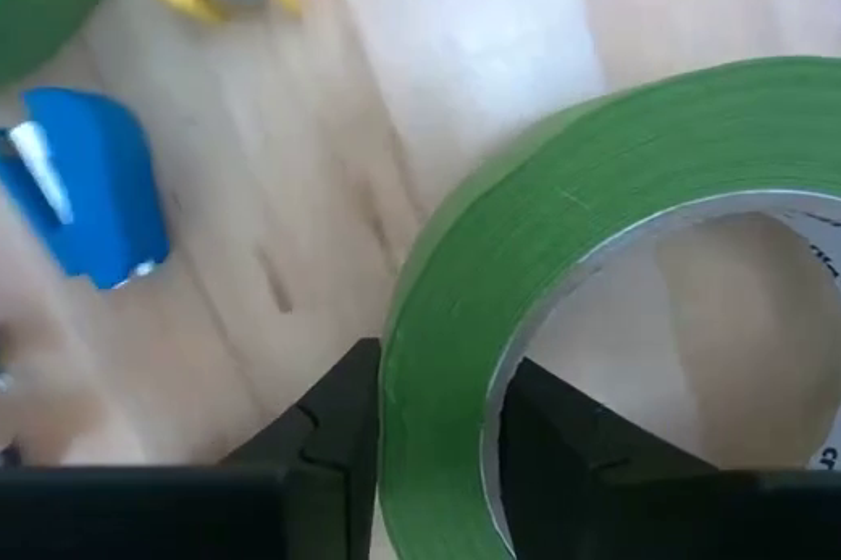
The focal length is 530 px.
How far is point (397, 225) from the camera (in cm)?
11.5
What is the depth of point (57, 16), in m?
0.099
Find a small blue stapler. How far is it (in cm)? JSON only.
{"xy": [84, 197], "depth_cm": 10.0}
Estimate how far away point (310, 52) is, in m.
0.107
